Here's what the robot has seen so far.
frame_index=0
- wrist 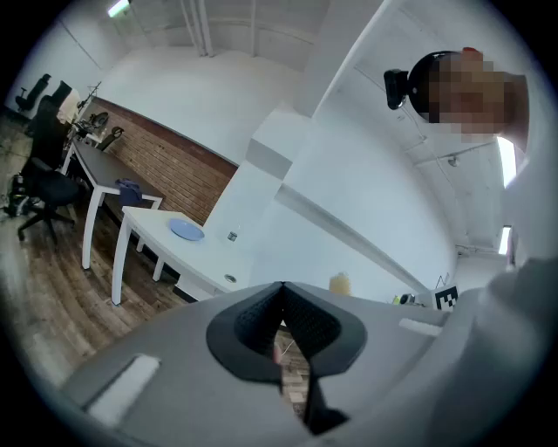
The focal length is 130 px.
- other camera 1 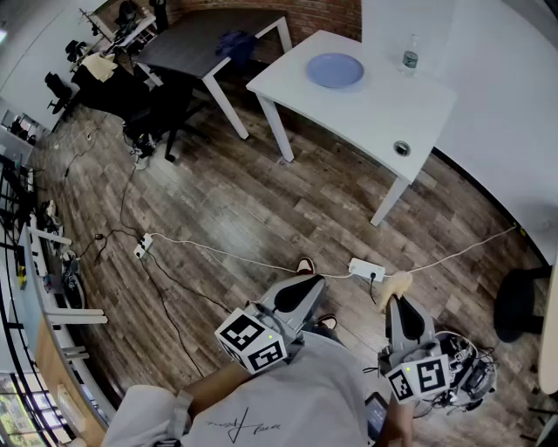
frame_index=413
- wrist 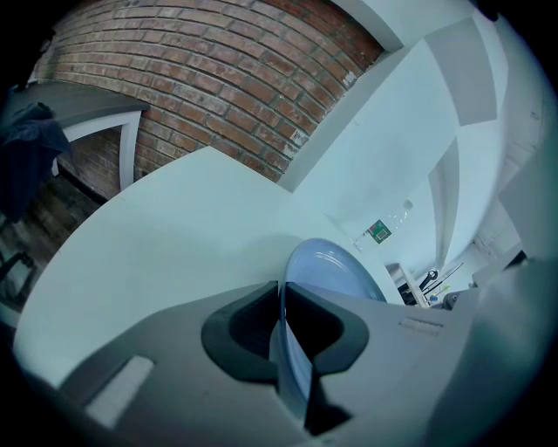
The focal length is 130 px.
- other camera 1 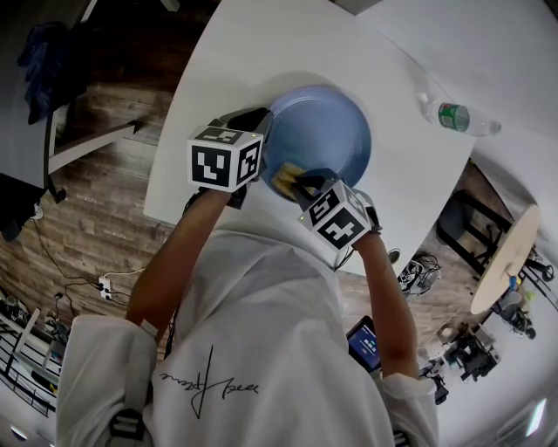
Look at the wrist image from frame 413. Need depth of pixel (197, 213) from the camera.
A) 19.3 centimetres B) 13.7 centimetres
B) 13.7 centimetres
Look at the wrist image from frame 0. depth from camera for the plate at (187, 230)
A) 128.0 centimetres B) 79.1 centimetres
B) 79.1 centimetres
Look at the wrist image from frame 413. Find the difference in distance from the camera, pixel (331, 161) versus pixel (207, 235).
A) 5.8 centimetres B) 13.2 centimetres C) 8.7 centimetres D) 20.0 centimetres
D) 20.0 centimetres
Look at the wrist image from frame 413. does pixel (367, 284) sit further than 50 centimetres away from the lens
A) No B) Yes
A) No
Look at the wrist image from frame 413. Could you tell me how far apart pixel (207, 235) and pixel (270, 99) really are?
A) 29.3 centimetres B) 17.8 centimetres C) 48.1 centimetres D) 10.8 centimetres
C) 48.1 centimetres
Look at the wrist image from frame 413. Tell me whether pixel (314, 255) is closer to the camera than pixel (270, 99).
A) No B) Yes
B) Yes
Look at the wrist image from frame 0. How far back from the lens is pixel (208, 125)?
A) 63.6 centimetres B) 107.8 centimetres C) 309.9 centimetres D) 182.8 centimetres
B) 107.8 centimetres
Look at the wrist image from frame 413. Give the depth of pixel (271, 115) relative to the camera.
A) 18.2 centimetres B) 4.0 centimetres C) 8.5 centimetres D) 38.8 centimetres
D) 38.8 centimetres
